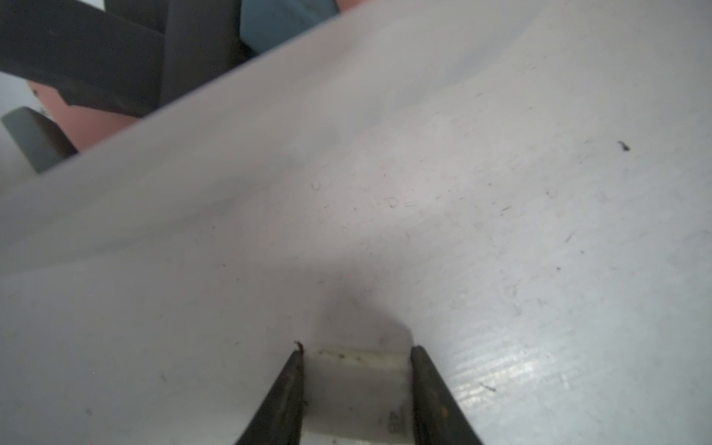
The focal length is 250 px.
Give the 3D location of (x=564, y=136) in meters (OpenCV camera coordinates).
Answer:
(0.073, -0.028, 0.089)

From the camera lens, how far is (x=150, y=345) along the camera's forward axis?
106 millimetres

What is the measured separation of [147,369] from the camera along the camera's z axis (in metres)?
0.106

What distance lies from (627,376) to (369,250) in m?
0.094

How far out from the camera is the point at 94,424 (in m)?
0.108

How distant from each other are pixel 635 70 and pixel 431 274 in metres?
0.095

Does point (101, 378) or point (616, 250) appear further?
point (101, 378)

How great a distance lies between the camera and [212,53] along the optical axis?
7.0 centimetres

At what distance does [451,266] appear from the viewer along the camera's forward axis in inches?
3.68

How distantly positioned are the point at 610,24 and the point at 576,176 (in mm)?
51

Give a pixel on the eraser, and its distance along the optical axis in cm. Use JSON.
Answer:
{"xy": [357, 383], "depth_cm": 8.6}

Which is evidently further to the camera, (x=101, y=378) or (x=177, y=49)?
(x=101, y=378)

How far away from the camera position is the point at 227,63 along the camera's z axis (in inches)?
2.79

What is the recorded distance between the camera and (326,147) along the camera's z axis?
0.098m

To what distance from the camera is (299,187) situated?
9.9 cm

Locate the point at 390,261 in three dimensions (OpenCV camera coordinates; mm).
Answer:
(13, 13, 96)

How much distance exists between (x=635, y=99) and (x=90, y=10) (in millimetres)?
174

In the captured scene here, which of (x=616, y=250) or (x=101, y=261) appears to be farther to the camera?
(x=101, y=261)
